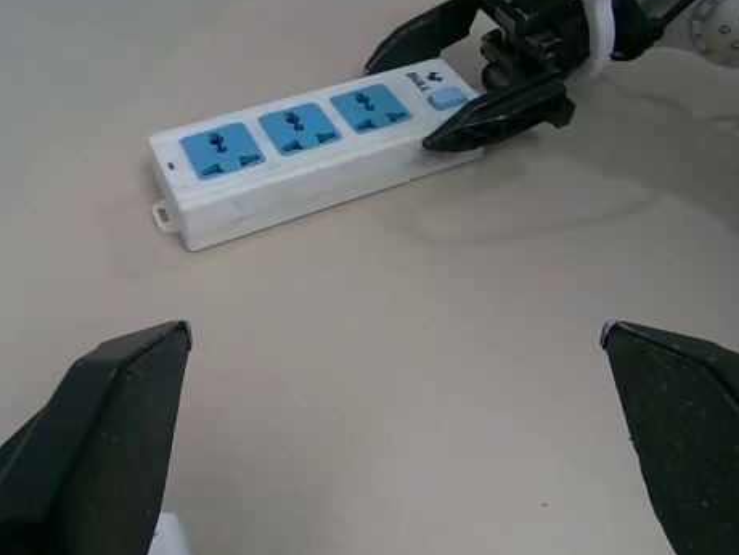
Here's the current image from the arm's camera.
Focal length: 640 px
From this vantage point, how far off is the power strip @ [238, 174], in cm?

30.1cm

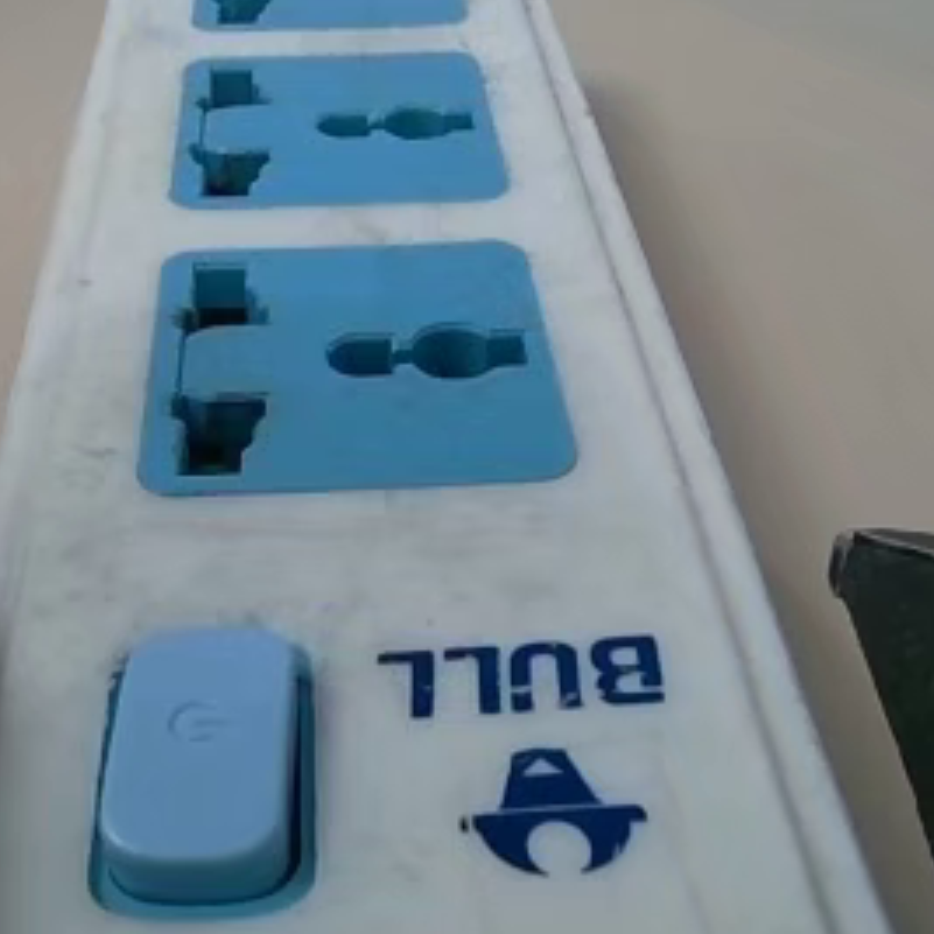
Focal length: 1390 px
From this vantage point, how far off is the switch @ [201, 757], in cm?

7.9cm

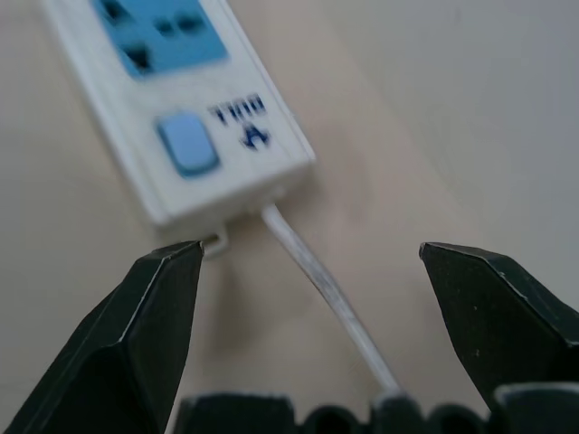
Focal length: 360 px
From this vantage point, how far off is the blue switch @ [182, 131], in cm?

11.8cm

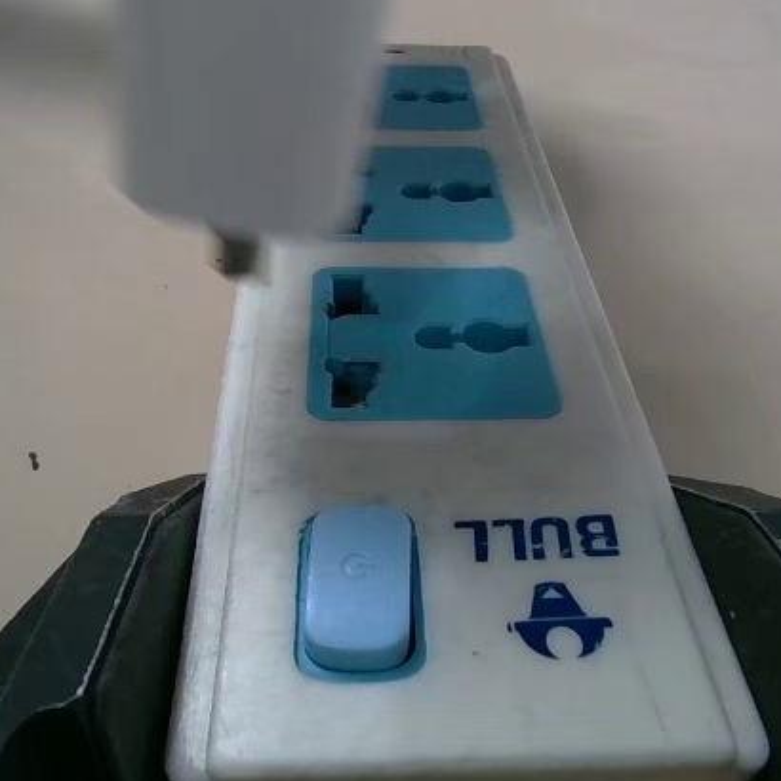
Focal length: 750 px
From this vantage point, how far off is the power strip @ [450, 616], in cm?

7.2cm

